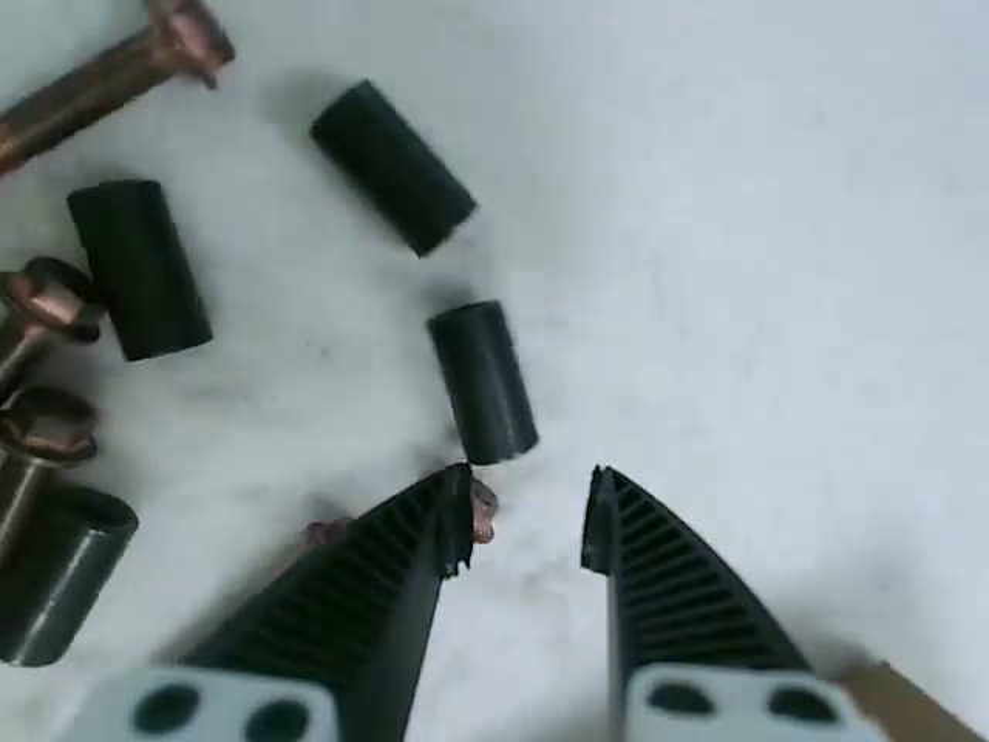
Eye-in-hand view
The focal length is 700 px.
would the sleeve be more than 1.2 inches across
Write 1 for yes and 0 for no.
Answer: 0
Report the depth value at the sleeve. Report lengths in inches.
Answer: ~6.0 inches
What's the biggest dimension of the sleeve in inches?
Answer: ~1.4 inches
